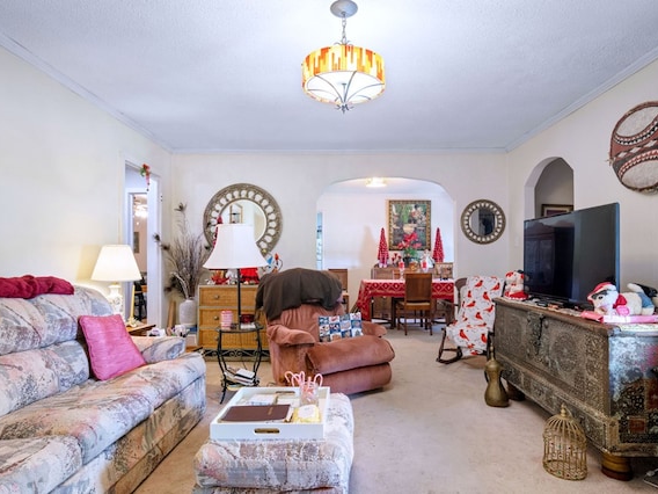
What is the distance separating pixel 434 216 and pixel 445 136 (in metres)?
3.82

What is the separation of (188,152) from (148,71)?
98.1 inches

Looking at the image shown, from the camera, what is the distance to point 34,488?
147 cm

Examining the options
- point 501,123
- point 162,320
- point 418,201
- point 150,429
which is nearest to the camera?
point 150,429

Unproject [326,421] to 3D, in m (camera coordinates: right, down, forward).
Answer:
(-0.01, 0.86, 2.01)

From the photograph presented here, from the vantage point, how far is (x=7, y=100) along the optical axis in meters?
2.76

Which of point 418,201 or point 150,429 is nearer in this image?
point 150,429

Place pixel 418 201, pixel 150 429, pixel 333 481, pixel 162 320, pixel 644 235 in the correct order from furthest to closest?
pixel 418 201, pixel 162 320, pixel 644 235, pixel 150 429, pixel 333 481

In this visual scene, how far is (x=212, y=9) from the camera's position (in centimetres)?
234

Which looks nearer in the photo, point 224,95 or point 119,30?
point 119,30

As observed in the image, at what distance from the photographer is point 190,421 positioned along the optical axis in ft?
9.19

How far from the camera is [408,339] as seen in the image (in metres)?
5.75

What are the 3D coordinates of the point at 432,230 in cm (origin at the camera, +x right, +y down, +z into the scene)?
(219, -36, 854)

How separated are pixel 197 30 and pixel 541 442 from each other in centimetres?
341

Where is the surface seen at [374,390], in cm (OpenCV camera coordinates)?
(41, 127, 361)

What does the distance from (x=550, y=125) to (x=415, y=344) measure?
3067mm

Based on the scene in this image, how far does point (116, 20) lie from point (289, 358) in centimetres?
262

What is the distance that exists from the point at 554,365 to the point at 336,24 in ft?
8.45

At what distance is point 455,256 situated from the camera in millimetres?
5593

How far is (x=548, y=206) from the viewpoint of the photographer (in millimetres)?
5250

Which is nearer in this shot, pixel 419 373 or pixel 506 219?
pixel 419 373

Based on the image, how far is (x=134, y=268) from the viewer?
3.61m

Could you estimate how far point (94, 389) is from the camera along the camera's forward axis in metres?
2.37
